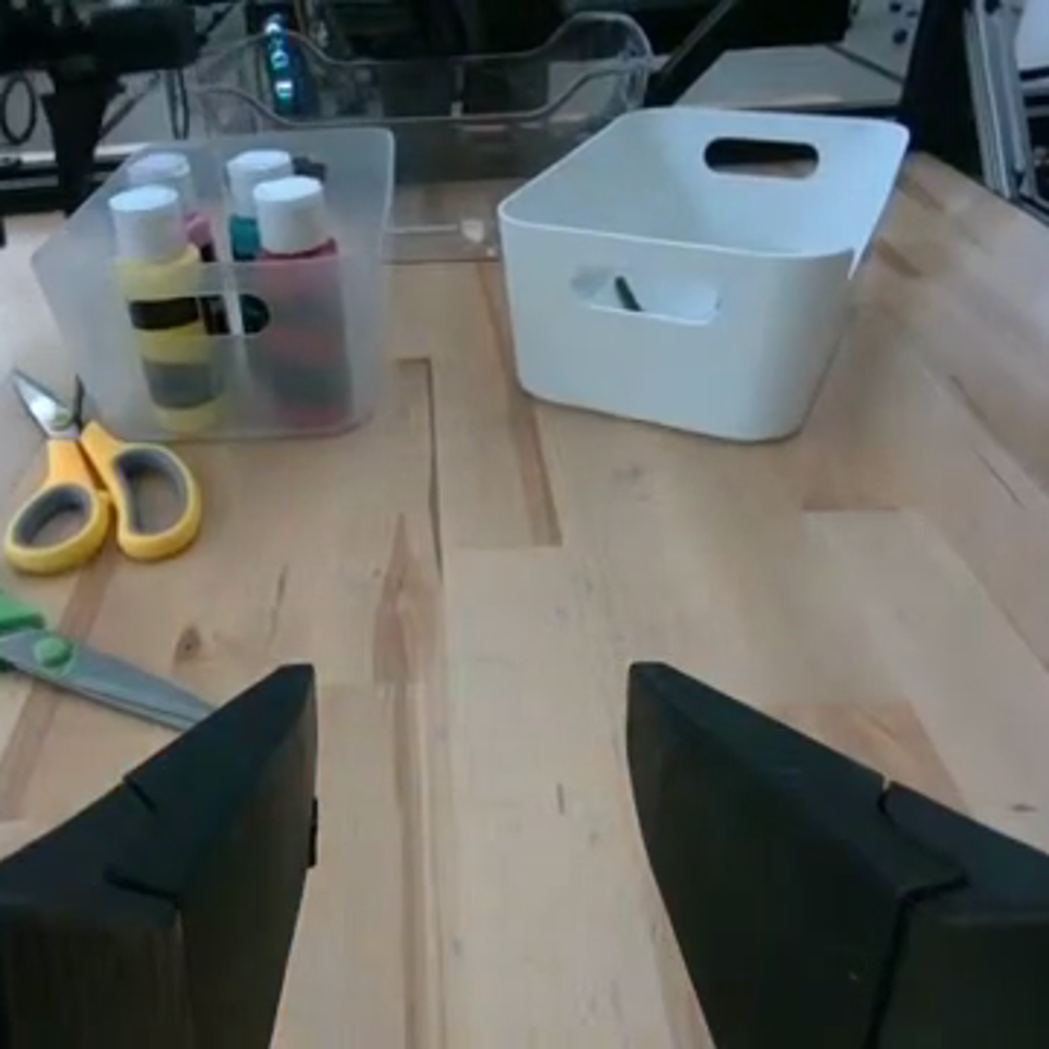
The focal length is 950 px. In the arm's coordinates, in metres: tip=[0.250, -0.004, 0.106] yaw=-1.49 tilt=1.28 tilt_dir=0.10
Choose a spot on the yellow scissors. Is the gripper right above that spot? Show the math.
Yellow scissors: pixel (112, 479)
Going straight down, the gripper lands: below the picture
Gap right in the picture ≈ -0.131 m
Gap up in the picture ≈ 0.237 m
Picture right, in the arm's axes = (cos(yaw), sin(yaw)) = (cos(-1.49), sin(-1.49)) = (0.081, -0.997)
Picture up, in the arm's axes = (-sin(yaw), cos(yaw)) = (0.997, 0.081)
Move = gap right × picture right + gap up × picture up = -0.131 × (0.081, -0.997) + 0.237 × (0.997, 0.081) = (0.226, 0.150) m
Target = tip + move = (0.250, -0.004) + (0.226, 0.150) = (0.476, 0.146) m
Length of the move = √(0.226² + 0.150²) = 0.271 m
Lined up (within 0.02 m)? 0.271 ≥ 0.02, so no
